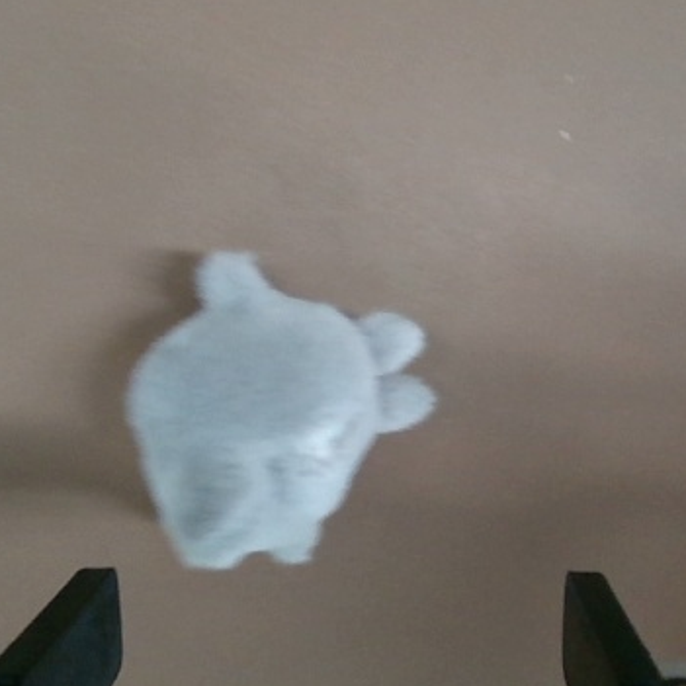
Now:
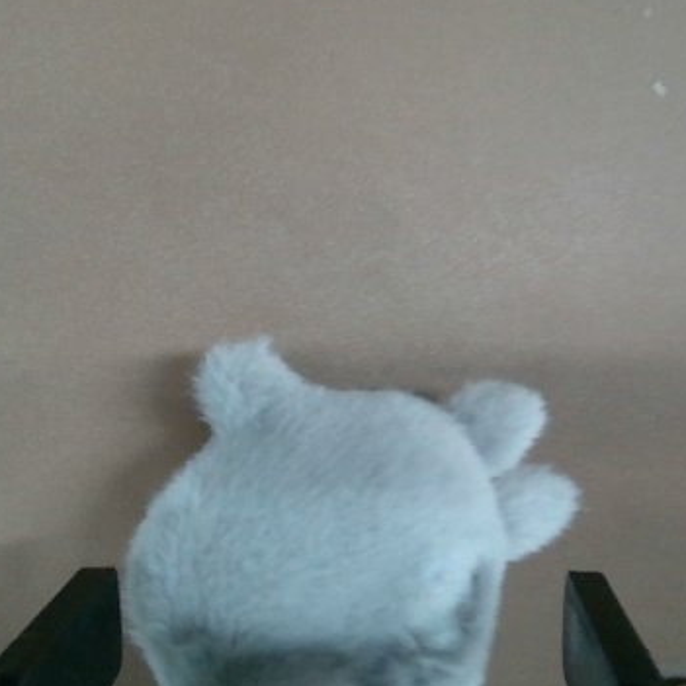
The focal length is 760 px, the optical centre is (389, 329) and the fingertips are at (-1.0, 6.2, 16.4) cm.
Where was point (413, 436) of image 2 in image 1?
[330, 333]
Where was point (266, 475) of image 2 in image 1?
[235, 337]
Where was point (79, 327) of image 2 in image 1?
[123, 219]
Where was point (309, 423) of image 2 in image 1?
[266, 312]
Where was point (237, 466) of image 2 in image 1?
[218, 328]
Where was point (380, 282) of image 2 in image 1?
[334, 232]
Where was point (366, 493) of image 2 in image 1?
[292, 359]
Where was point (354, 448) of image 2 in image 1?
[291, 331]
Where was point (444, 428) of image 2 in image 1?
[351, 334]
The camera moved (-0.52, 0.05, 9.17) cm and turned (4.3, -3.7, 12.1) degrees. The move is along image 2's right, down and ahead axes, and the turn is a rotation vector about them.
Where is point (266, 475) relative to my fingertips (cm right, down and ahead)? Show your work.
Match in image 1: (235, 337)
Lens distortion: small
Corrected for the turn = (235, 337) rotated by (-4.3, 3.7, -12.1) degrees = (296, 420)
Disparity in y = 420 - 475 = -55 px
Pixels from centre = 420 - 329 = 91 px
Depth = (focal length * move down - pixels from centre * move ahead) / disparity = (760 * 0.05 - 91 * 9.17) / (-55) = (38 - 834.47) / (-55) = -796.47 / (-55) = 14.5 cm
Right of the camera = (x - centre x) * depth / focal length = (266 - 389) * 14.5 / 760 = -2.3 cm
Down from the camera = (y - centre y) * depth / focal length = (475 - 329) * 14.5 / 760 = 2.8 cm
From the fingertips = (right, down, depth) - fingertips = (-2.3, 2.8, 14.5) - (-1.0, 6.2, 16.4) = (-1.3, -3.4, -1.9) cm
Between the fingers? no
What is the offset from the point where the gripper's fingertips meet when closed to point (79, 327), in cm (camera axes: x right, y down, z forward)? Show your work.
Match in image 1: (123, 219)
Lens distortion: small
Corrected for the turn = (123, 219) rotated by (-4.3, 3.7, -12.1) degrees = (167, 329)
Disparity in x = 167 - 79 = 88 px
Pixels from centre = 167 - 389 = -222 px
Depth = (focal length * move right - pixels from centre * move ahead) / disparity = (760 * (-0.52) - (-222) * 9.17) / 88 = (-395.2 - (-2035.74)) / 88 = 1640.54 / 88 = 18.6 cm
Right of the camera = (x - centre x) * depth / focal length = (79 - 389) * 18.6 / 760 = -7.6 cm
Down from the camera = (y - centre y) * depth / focal length = (327 - 329) * 18.6 / 760 = 0.0 cm
From the fingertips = (right, down, depth) - fingertips = (-7.6, 0.0, 18.6) - (-1.0, 6.2, 16.4) = (-6.6, -6.2, 2.2) cm
Between the fingers? no
